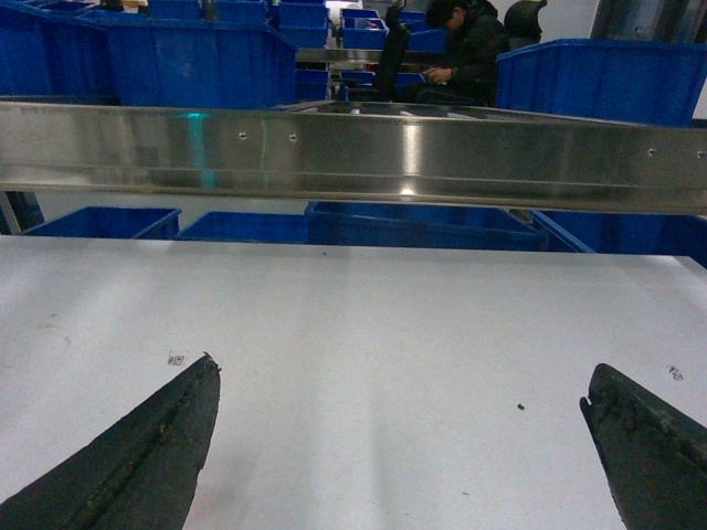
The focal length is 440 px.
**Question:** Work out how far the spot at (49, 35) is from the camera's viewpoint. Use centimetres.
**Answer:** 85.5cm.

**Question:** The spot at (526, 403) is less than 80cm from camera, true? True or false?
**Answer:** true

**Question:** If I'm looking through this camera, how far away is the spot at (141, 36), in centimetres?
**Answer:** 91.2cm or so.

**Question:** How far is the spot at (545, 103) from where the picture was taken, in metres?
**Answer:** About 1.023m.

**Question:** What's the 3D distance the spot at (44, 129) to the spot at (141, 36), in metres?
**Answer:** Close to 0.538m.

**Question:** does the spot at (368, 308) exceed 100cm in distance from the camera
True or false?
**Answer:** false

